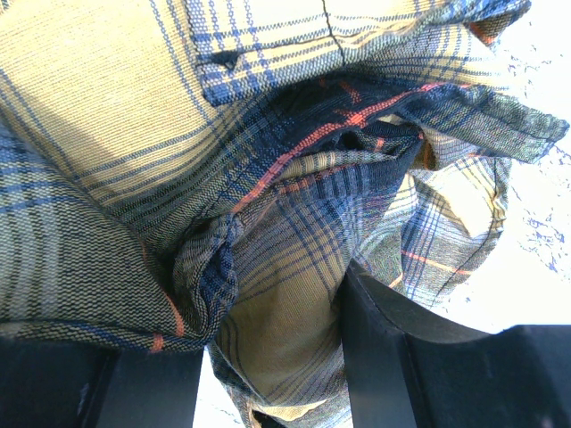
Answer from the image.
**Answer this for the image: the surface at (507,139) closer to the camera than the surface at (158,180)? Yes or no?**
no

**Answer this for the image: the surface at (169,393) closer to the camera than the surface at (292,415)? Yes or no?**
yes

**Answer this for the image: the surface at (345,82) closer to the camera than the surface at (159,52)? Yes or no?**
no

**How far into the scene is the surface at (262,168), counting from the camera (cm)?**
about 8.3 cm

**Estimate, in the real 3D scene, the distance from the surface at (507,139) to the surface at (345,82). In cm, please.**
about 5.3 cm

